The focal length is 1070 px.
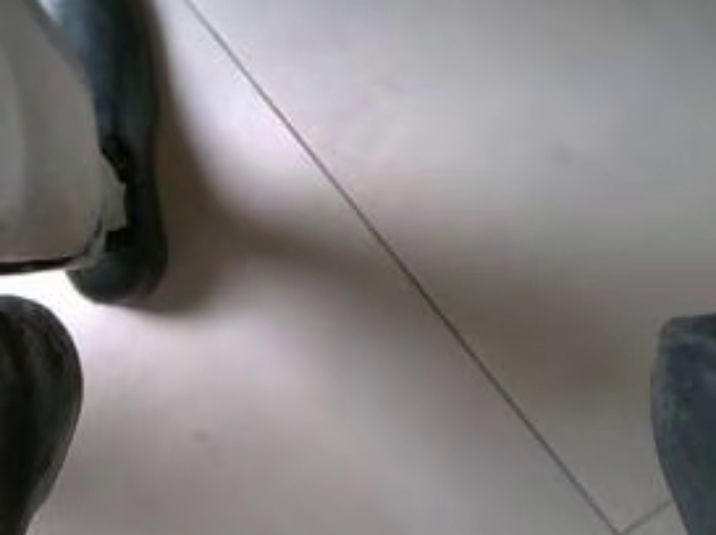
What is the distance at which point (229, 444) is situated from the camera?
2.099 feet

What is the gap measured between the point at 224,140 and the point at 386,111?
0.09 metres

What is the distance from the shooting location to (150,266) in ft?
1.94

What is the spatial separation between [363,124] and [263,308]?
4.77 inches

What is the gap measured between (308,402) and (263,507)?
73 mm

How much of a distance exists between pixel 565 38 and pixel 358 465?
27.8 centimetres

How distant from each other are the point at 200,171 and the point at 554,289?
219mm

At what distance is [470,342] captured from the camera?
2.105 ft

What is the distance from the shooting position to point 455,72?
0.61 meters

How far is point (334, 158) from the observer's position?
61.1 centimetres

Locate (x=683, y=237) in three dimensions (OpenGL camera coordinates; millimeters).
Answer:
(187, 18, -641)

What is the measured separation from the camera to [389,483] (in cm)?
65.5

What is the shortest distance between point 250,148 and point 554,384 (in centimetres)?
23.0

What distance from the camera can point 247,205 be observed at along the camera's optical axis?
1.999ft

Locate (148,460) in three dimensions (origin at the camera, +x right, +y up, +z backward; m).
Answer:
(-0.129, -0.118, -0.638)

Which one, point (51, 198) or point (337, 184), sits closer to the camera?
point (51, 198)

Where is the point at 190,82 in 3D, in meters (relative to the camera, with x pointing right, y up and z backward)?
(-0.096, 0.105, -0.595)

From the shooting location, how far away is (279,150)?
23.89 inches

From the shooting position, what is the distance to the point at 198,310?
2.035ft
